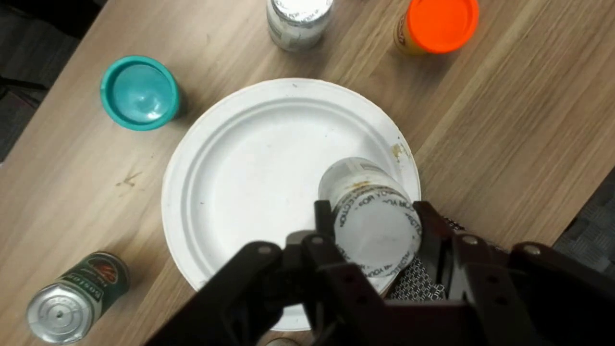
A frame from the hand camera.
If you measured from the camera, would pixel (465, 187) or pixel (257, 290) be closer?
a) pixel (257, 290)
b) pixel (465, 187)
a) pixel (257, 290)
Please tell me the depth of pixel (139, 317) as seen from the camera.
a) 65.9 centimetres
b) 282.9 centimetres
c) 31.8 centimetres
d) 136.5 centimetres
c) 31.8 centimetres
depth of pixel (559, 52)
a) 32.0 centimetres
b) 339.6 centimetres
c) 154.5 centimetres
d) 70.3 centimetres
a) 32.0 centimetres
Depth to pixel (416, 329), please.
a) 8.6 centimetres
b) 18.4 centimetres
c) 39.5 centimetres
a) 8.6 centimetres
